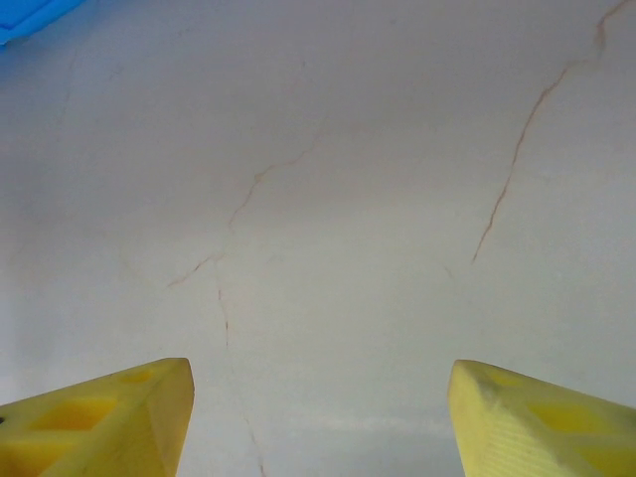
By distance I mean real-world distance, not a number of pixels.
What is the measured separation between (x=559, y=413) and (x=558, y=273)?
73 mm

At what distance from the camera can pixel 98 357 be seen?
0.814 feet

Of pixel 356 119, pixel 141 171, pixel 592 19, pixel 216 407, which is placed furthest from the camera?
pixel 141 171

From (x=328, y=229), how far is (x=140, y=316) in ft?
0.436

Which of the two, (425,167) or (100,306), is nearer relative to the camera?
(425,167)

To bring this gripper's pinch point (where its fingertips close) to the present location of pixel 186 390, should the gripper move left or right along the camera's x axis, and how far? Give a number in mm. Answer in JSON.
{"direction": "left", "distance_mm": 32}

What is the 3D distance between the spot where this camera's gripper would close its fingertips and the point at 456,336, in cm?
7.4

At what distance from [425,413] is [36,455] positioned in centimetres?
13.3

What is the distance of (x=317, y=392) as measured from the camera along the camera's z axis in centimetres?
17.5

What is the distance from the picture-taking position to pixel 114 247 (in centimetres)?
23.7

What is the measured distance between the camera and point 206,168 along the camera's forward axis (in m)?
0.201

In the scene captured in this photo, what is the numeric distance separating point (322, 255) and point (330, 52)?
0.289 ft

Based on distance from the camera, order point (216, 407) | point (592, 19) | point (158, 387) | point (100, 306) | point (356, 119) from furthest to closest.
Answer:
point (100, 306) > point (216, 407) > point (356, 119) > point (592, 19) > point (158, 387)

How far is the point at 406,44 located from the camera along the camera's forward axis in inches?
5.99

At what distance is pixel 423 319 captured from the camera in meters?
0.153

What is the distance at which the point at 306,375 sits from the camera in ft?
0.583

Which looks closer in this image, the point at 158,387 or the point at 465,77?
the point at 158,387

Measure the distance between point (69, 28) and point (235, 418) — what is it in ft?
0.863

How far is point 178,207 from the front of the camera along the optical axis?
8.31 inches

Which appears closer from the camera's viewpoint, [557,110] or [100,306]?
[557,110]

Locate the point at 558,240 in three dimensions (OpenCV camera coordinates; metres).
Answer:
(0.082, 0.001, 0.131)

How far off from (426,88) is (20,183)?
0.293 metres

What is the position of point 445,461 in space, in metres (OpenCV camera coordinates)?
(0.050, 0.087, 0.150)

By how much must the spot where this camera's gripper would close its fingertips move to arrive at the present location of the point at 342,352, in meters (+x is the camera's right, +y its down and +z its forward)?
(0.010, 0.016, 0.075)

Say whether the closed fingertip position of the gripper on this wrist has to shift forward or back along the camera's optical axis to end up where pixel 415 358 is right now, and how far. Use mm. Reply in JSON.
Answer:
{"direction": "forward", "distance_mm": 61}

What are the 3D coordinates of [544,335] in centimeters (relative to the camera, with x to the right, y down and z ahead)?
(7.9, 3.3, 13.4)

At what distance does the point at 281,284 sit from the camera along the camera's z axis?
0.182m
